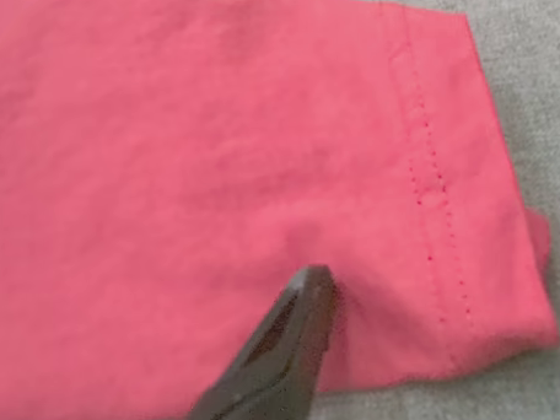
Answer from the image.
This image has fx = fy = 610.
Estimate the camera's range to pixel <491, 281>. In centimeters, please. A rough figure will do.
The camera is 9 cm from pixel <491, 281>.
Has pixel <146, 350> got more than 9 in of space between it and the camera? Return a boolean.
False
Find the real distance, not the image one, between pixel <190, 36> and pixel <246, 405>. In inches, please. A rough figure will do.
Approximately 4 in.
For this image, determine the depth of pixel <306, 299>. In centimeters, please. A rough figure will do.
I'd estimate 10 cm.
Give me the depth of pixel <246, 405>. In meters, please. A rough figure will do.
It's roughly 0.08 m from the lens.
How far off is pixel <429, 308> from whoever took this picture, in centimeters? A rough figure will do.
The depth is 10 cm.
